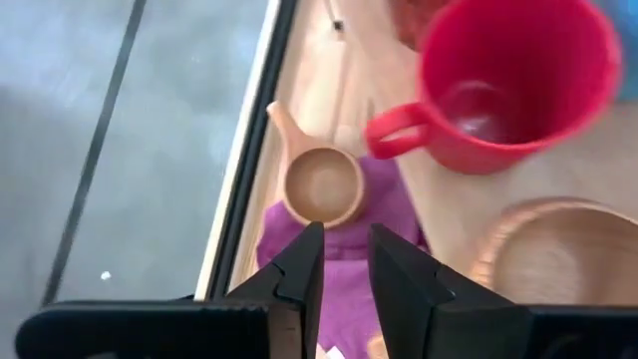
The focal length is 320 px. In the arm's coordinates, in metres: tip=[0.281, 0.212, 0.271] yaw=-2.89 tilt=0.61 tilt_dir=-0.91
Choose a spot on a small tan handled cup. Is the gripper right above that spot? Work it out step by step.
Small tan handled cup: pixel (321, 184)
Going straight down, the gripper lands at: (386, 244)
Error right in the picture ≈ -0.084 m
Error up in the picture ≈ 0.072 m
Picture right, in the arm's axes = (cos(yaw), sin(yaw)) = (cos(-2.89), sin(-2.89)) = (-0.969, -0.249)
Picture up, in the arm's axes = (-sin(yaw), cos(yaw)) = (0.249, -0.969)
Move = error right * picture right + error up * picture up = -0.084 * (-0.969, -0.249) + 0.072 * (0.249, -0.969) = (0.099, -0.049) m
Target = tip + move = (0.281, 0.212) + (0.099, -0.049) = (0.380, 0.163) m
Length of the move = sqrt(0.099^2 + (-0.049)^2) = 0.110 m
Lined up (within 0.02 m)? 0.110 >= 0.02, so no
